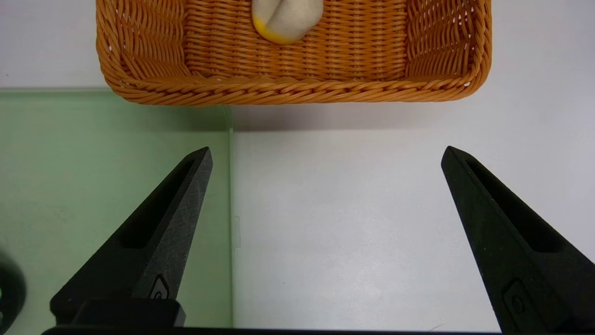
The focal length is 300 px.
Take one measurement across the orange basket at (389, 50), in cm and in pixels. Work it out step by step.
True size ≈ 29.1 cm
Edges: (98, 52), (491, 52)
Apparent size = 491 - 98 = 393 px
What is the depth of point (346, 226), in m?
0.308
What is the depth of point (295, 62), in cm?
29.7
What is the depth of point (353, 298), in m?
0.304
